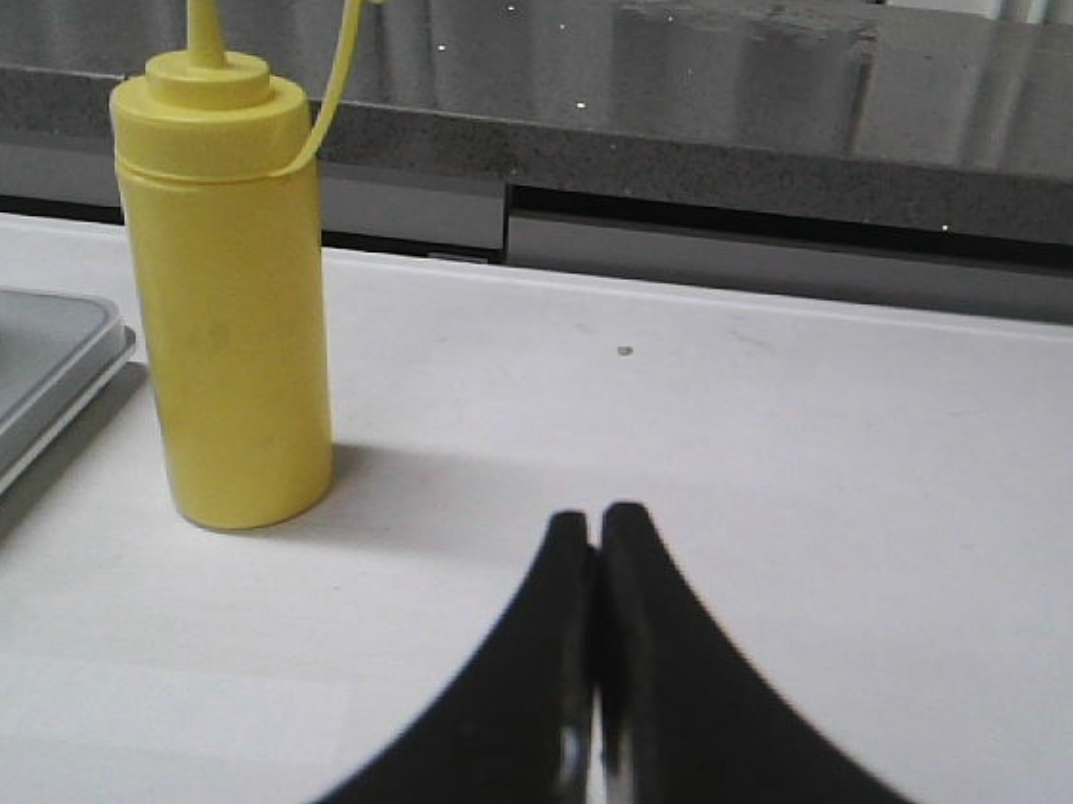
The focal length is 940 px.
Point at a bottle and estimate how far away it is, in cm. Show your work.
Position in the image: (222, 297)
Edge pixels: (192, 522), (249, 54)
Span in pixels = sqrt((249 - 192)^2 + (522 - 54)^2) = 471 px
Real span: about 17.5 cm
Distance = focal length * real span / span in pixels = 940 * 17.5 / 471 = 34.9 cm
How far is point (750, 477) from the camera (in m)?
0.423
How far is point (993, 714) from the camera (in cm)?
31.7
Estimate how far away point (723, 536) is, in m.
0.386
